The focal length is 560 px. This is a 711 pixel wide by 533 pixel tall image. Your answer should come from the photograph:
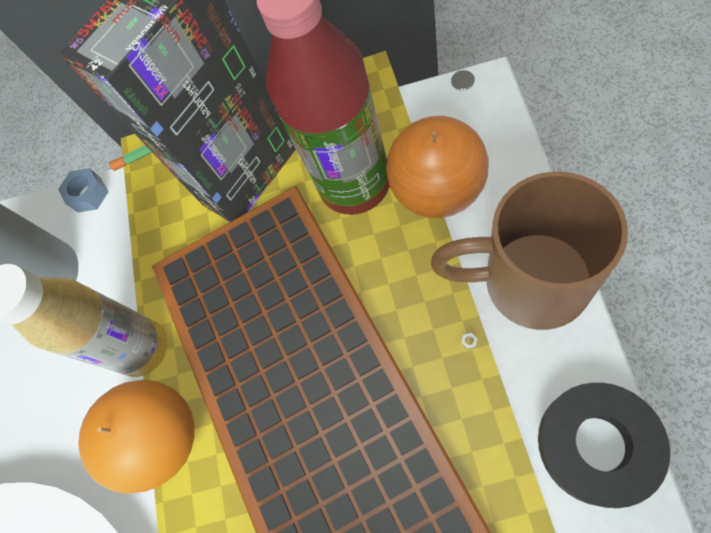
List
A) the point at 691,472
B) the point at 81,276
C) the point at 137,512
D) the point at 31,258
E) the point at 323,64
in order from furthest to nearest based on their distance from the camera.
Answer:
the point at 691,472 > the point at 81,276 > the point at 31,258 > the point at 137,512 > the point at 323,64

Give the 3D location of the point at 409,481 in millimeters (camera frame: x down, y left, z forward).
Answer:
(132, -33, 341)

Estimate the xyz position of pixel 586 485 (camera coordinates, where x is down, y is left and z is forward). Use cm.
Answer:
(12.8, -13.5, 32.4)

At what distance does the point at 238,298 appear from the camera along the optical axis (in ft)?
1.337

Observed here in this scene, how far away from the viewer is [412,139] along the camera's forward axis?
1.221 ft

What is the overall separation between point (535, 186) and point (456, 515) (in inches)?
7.90

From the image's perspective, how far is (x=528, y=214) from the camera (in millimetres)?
363

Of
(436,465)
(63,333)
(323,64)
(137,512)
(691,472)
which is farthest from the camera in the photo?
(691,472)

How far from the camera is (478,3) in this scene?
1261mm

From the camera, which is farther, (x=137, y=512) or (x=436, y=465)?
(x=137, y=512)

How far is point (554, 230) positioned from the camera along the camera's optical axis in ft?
1.258

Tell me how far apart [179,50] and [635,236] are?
3.041ft

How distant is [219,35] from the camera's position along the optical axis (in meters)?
0.332

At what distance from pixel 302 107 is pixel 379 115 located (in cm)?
16.2

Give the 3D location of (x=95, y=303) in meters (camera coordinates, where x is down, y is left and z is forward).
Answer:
(0.023, 0.160, 0.341)

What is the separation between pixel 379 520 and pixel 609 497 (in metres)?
0.134

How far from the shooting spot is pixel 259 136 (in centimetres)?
41.2

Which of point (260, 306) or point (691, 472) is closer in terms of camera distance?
point (260, 306)

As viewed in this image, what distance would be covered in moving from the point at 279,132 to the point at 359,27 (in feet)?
1.561

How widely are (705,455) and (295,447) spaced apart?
792 mm

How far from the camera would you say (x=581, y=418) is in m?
0.337

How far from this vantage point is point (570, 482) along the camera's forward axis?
326mm

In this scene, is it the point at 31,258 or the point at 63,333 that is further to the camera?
the point at 31,258
